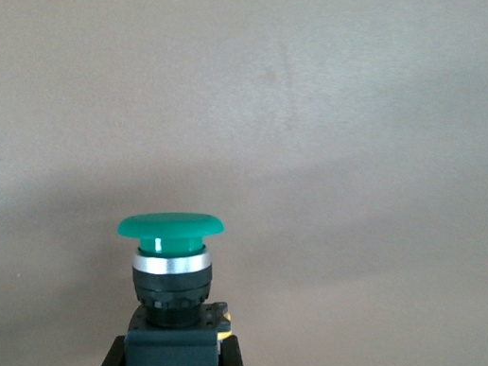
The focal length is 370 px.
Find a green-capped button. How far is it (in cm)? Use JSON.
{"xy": [165, 234], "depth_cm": 12.9}
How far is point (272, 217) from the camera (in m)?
0.24
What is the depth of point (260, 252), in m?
0.25
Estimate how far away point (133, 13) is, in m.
0.22
